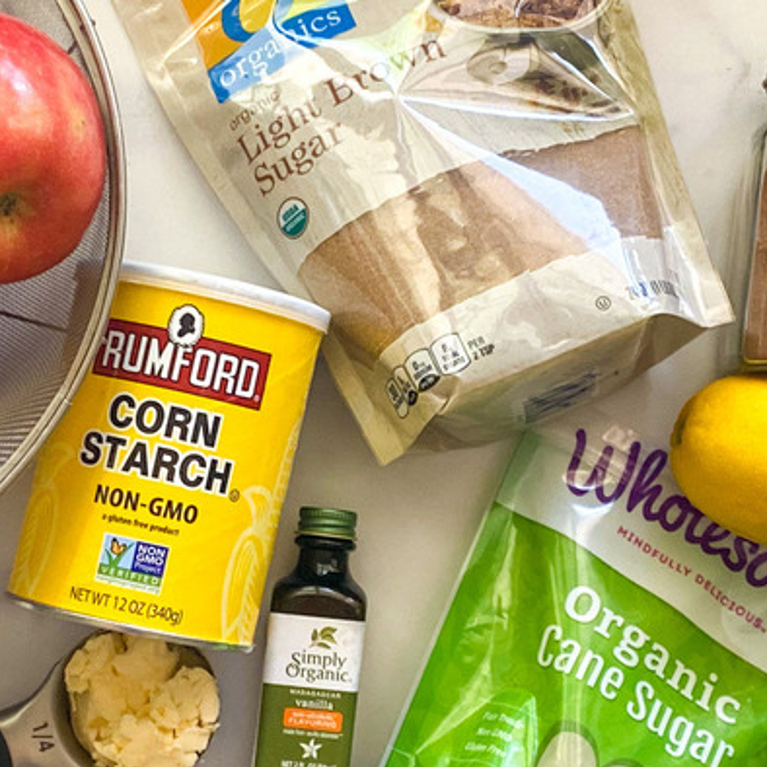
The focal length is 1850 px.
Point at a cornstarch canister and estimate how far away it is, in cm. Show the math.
Pixel: (172, 462)
Opposite edges: (109, 621), (238, 283)
Span in the image = √((238 − 109)² + (621 − 283)²) = 362 px
Real span ≈ 11.8 cm
Distance = focal length × real span / span in the image = 1850 × 11.8 / 362 = 60.3 cm
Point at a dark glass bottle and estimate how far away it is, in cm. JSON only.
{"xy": [312, 674], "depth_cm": 63.2}
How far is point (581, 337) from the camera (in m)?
0.597
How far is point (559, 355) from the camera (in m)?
0.600
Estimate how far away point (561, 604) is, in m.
0.659
